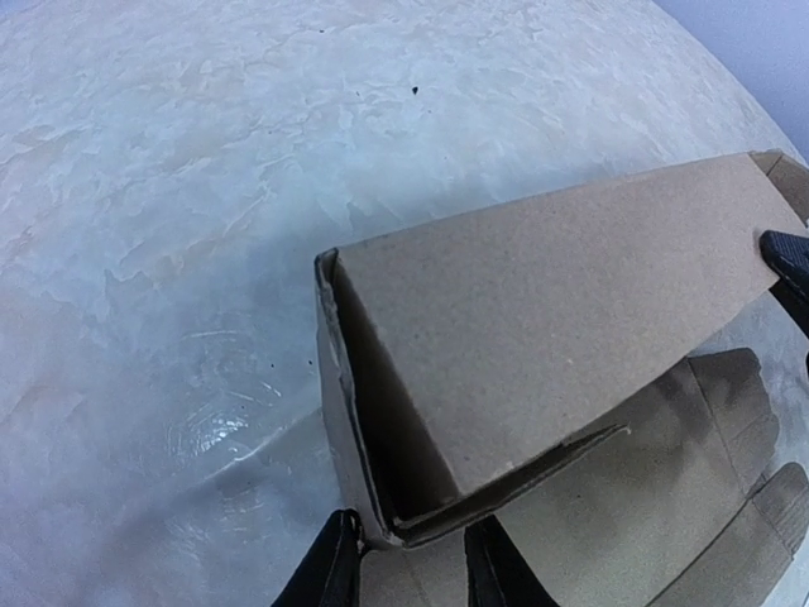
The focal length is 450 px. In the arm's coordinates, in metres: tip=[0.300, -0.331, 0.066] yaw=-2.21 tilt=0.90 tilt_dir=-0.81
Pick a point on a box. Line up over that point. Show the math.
Box: at (482, 334)
Spot straight below the gripper: (375, 516)
Error right in the image ≈ 0.004 m
Error up in the image ≈ 0.033 m
Image right, in the arm's axes = (cos(yaw), sin(yaw)) = (cos(-2.21), sin(-2.21)) = (-0.597, -0.803)
Image up, in the arm's axes = (-sin(yaw), cos(yaw)) = (0.803, -0.597)
Move = error right × image right + error up × image up = 0.004 × (-0.597, -0.803) + 0.033 × (0.803, -0.597) = (0.024, -0.023) m
New position = tip + move = (0.300, -0.331) + (0.024, -0.023) = (0.324, -0.354) m
Length of the move = √(0.024² + (-0.023)²) = 0.033 m
Already lined up (within 0.02 m)? 0.033 ≥ 0.02, so no
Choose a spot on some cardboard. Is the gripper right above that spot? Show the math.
Cardboard: at (655, 521)
Spot straight below the gripper: (375, 516)
Error right in the image ≈ 0.125 m
Error up in the image ≈ -0.016 m
Image right, in the arm's axes = (cos(yaw), sin(yaw)) = (cos(-2.21), sin(-2.21)) = (-0.597, -0.803)
Image up, in the arm's axes = (-sin(yaw), cos(yaw)) = (0.803, -0.597)
Move = error right × image right + error up × image up = 0.125 × (-0.597, -0.803) + (-0.016) × (0.803, -0.597) = (-0.087, -0.091) m
New position = tip + move = (0.300, -0.331) + (-0.087, -0.091) = (0.213, -0.422) m
Length of the move = √((-0.087)² + (-0.091)²) = 0.126 m
Lined up (within 0.02 m)? 0.126 ≥ 0.02, so no
